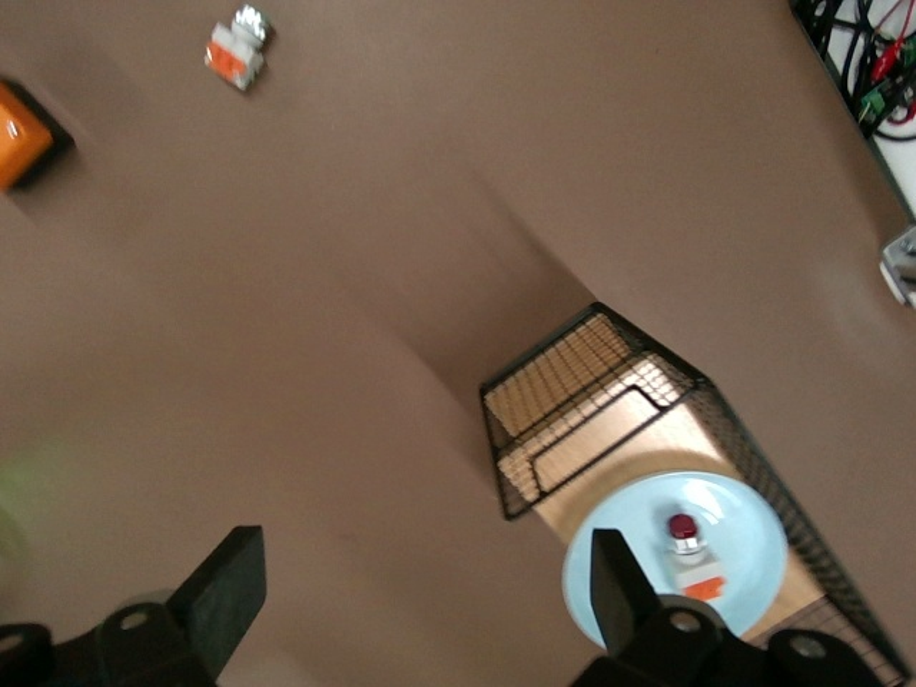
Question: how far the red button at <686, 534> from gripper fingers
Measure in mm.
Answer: 357 mm

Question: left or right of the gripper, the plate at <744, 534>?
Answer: right

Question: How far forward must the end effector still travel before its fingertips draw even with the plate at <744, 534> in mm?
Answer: 295 mm

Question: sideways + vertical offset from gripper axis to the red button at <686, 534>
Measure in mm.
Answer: 193 mm to the right and 114 mm down

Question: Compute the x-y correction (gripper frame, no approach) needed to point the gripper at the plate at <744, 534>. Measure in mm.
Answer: 250 mm to the right and 121 mm down

